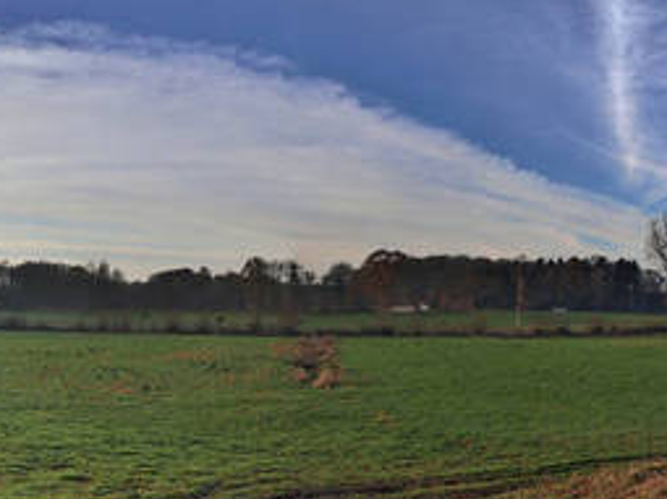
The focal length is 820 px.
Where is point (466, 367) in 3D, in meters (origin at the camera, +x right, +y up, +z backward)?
(7.30, -6.88, -51.82)

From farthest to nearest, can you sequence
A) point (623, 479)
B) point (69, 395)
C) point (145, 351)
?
point (145, 351) → point (69, 395) → point (623, 479)

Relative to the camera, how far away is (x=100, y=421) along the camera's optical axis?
32610mm

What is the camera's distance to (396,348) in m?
60.7

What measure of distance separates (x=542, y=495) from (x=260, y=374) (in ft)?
96.9

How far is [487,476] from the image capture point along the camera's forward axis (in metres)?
23.6

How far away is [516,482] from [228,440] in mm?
10502

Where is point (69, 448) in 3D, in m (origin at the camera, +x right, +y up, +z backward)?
(-8.85, -6.66, -26.52)

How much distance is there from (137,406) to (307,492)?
720 inches

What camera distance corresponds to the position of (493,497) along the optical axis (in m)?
20.5

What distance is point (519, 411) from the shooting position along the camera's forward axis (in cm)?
3739

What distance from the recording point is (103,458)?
25.0 meters

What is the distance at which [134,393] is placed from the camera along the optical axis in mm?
42389

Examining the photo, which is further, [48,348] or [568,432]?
[48,348]

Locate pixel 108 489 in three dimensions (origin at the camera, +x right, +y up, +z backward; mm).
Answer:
(-5830, -6181, -20673)

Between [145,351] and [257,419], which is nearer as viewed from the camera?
[257,419]

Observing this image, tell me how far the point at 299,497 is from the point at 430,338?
49559 millimetres

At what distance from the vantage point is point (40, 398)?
39105 mm

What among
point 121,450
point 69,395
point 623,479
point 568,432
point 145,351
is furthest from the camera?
point 145,351

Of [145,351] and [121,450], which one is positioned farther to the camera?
[145,351]

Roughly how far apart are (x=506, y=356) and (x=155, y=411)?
27.6m

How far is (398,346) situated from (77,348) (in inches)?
952

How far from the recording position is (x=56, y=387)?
43.6 metres
